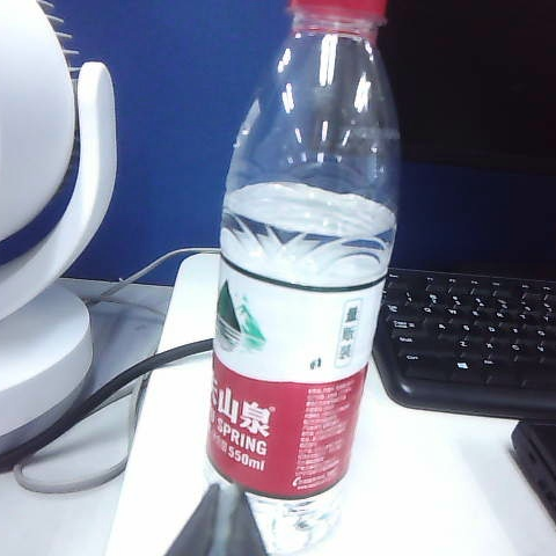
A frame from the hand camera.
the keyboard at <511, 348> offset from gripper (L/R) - Right: 16.7 cm
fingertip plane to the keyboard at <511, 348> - 23.0 cm
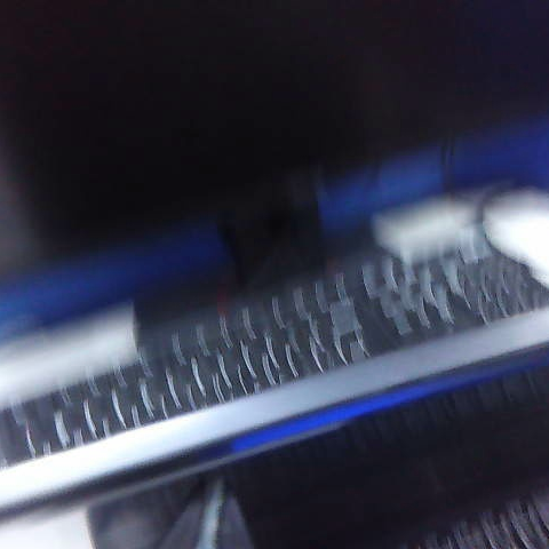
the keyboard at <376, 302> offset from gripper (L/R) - Right: 9.7 cm
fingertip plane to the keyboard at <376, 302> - 29.1 cm
